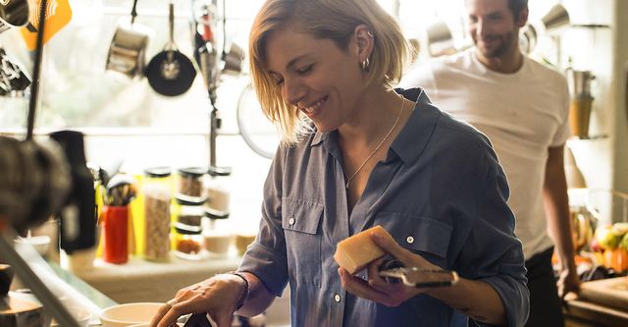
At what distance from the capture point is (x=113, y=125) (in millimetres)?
3711

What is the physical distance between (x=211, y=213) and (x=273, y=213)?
1606 millimetres

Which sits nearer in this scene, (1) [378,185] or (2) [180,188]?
(1) [378,185]

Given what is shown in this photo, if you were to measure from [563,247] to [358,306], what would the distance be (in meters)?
1.65

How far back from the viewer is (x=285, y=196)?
1704 millimetres

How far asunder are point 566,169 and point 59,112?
2.46m

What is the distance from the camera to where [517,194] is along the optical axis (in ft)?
8.70

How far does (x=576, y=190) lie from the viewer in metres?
4.11

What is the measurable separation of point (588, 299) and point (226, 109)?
1.83 meters

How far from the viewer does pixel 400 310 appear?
4.86ft

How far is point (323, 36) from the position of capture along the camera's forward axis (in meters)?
1.49

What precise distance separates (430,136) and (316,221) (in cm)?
28

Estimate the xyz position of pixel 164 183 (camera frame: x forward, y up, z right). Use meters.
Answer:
(3.23, -0.08, -0.60)

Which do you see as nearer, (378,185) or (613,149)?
(378,185)

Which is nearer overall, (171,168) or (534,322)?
(534,322)

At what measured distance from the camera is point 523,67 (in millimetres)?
2828

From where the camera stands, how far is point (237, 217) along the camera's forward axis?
387cm

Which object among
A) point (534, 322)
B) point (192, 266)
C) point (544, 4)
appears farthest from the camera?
point (544, 4)

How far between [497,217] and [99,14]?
7.75 ft

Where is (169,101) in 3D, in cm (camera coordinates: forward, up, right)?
(391, 30, -70)

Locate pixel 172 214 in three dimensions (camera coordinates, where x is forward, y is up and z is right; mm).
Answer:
(3361, -212, -588)

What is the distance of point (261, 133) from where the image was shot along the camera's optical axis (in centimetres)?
379

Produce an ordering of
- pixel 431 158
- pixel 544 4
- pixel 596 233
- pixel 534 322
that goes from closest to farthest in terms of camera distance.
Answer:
1. pixel 431 158
2. pixel 534 322
3. pixel 596 233
4. pixel 544 4
